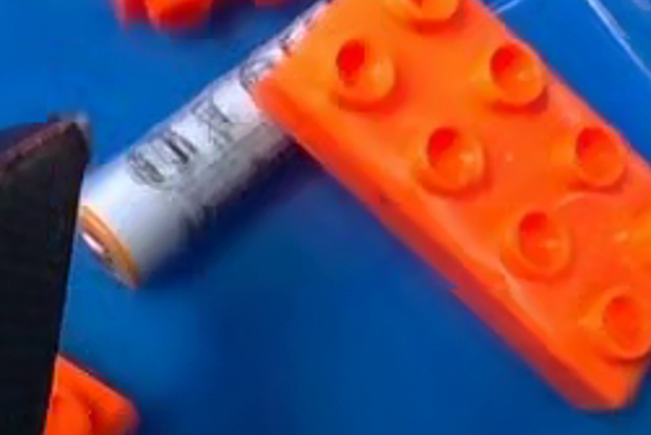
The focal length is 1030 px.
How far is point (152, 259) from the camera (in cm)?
12.9
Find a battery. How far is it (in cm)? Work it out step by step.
Location: (149, 199)
Edges: (188, 105), (251, 184)
Apparent span = √((251 - 188)² + (184 - 105)²) = 101 px
Real span ≈ 1.3 cm
Depth = focal length × real span / apparent span = 1030 × 1.3 / 101 = 13.3 cm
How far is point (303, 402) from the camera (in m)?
0.131
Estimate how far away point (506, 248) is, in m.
0.131
